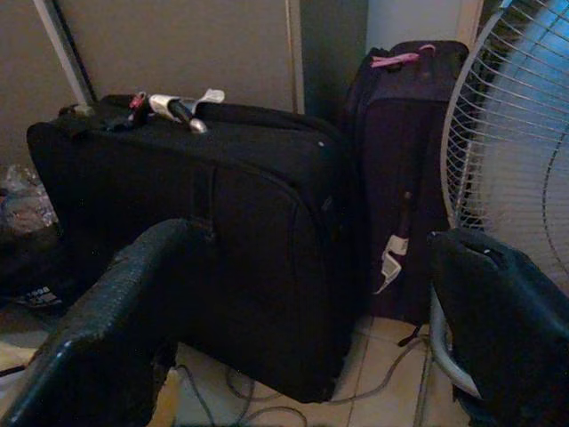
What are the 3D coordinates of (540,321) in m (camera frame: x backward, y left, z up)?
(-0.061, -0.043, -0.018)

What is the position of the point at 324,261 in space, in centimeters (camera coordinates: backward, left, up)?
(-55.6, -5.7, -7.4)

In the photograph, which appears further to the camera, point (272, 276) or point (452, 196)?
point (272, 276)

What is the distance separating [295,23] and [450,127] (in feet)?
1.370

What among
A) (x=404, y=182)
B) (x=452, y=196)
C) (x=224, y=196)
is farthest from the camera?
(x=404, y=182)

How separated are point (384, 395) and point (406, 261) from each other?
1.021 feet

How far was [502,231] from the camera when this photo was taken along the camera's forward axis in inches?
14.66

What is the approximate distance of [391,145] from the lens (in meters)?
0.639

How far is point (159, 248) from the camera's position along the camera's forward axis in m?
0.076

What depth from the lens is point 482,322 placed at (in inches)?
3.02

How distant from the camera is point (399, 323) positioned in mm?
945

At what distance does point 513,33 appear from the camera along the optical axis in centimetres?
29.6

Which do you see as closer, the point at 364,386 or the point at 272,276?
the point at 272,276

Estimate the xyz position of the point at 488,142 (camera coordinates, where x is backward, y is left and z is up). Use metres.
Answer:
(-0.338, -0.188, 0.066)

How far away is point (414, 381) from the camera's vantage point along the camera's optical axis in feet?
2.730

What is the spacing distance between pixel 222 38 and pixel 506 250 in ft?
2.533

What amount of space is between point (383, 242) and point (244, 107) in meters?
0.397

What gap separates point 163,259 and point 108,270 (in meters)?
0.010

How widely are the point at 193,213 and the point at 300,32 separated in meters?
0.380

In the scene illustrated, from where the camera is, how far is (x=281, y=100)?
749mm

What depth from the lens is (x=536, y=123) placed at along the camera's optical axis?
0.988 ft

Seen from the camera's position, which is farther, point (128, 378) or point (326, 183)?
point (326, 183)

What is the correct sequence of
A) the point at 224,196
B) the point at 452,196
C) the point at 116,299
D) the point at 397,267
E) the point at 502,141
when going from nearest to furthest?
the point at 116,299
the point at 502,141
the point at 452,196
the point at 224,196
the point at 397,267
